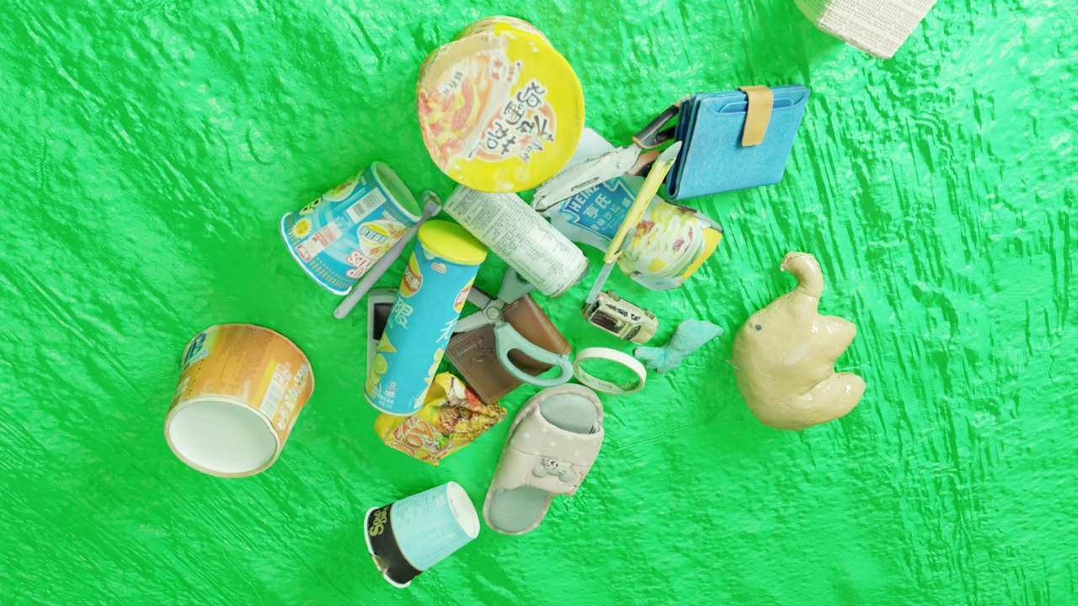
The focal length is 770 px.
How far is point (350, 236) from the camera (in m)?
0.701
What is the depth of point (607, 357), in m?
0.886
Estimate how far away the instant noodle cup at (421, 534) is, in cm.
100.4
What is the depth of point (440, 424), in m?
0.902
